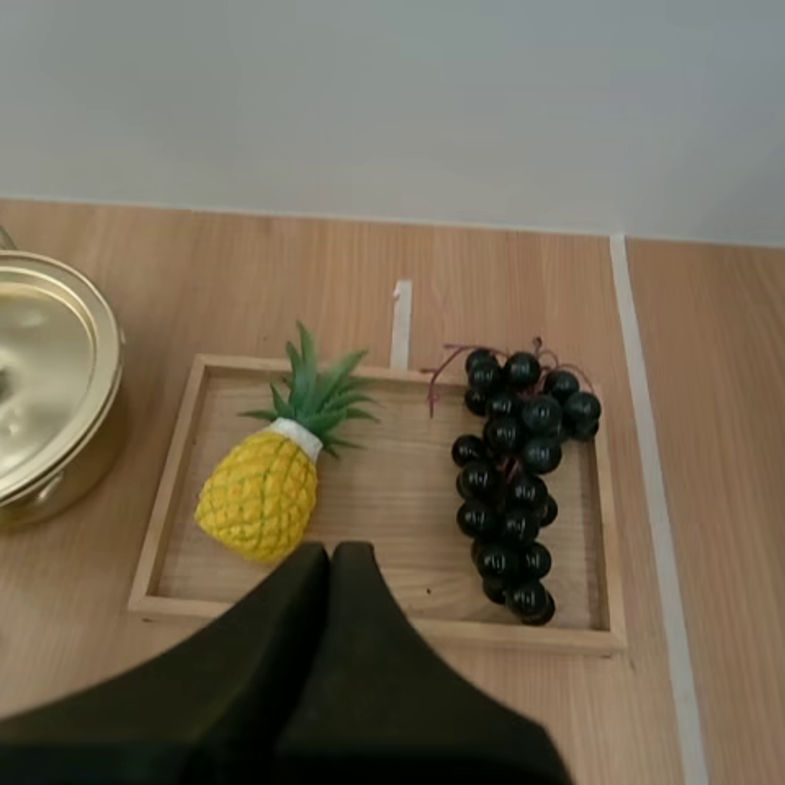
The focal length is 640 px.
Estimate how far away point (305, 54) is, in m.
0.38
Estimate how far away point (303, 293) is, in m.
0.46
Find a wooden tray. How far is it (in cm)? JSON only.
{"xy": [391, 497], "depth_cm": 37.9}
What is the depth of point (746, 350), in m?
0.45
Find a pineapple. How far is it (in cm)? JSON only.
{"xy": [257, 502], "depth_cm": 31.5}
